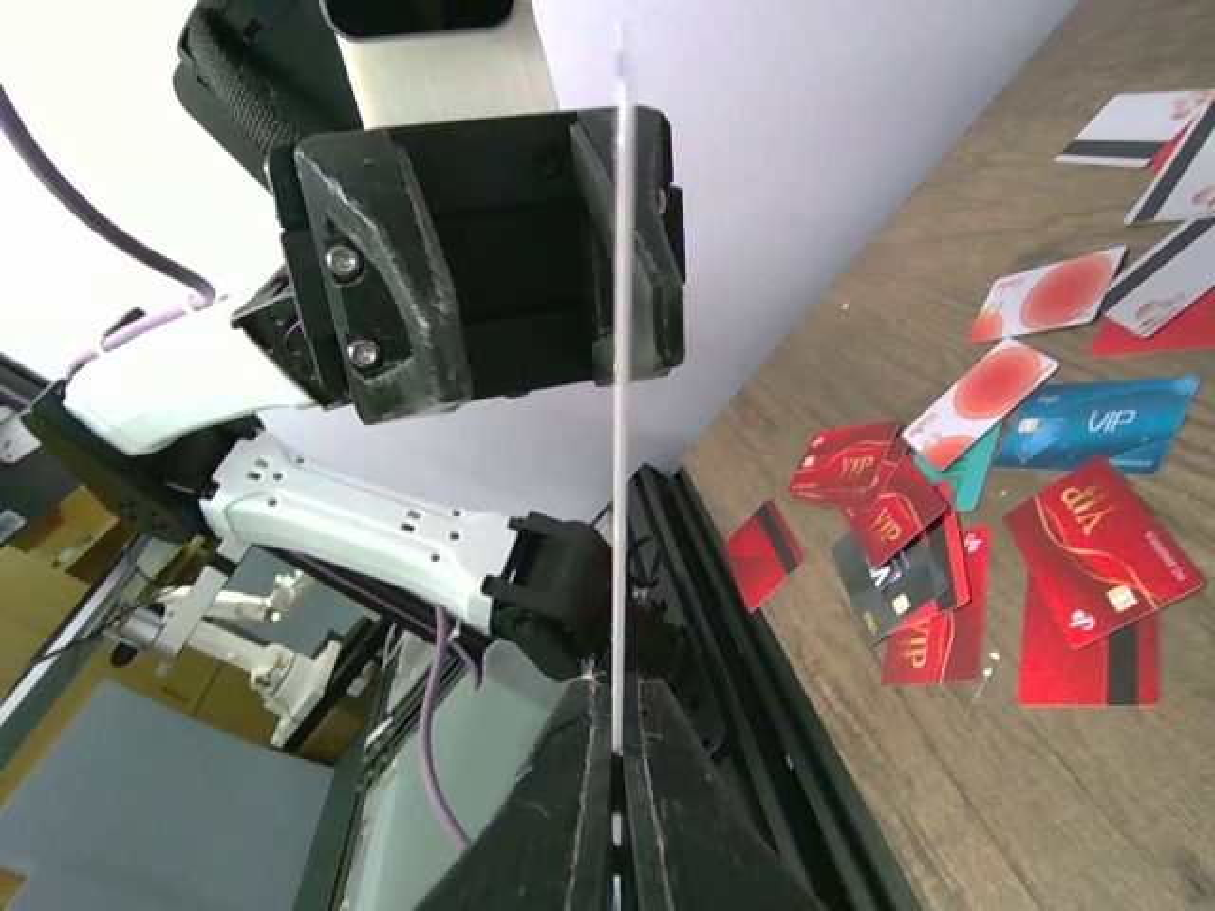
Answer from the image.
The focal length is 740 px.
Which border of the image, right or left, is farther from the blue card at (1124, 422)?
Left.
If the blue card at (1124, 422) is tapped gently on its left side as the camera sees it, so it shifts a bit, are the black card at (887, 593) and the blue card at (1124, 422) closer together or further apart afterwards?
Further apart.
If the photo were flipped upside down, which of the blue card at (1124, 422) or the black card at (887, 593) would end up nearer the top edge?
The black card.
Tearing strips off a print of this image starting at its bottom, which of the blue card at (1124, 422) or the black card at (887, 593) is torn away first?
The black card.
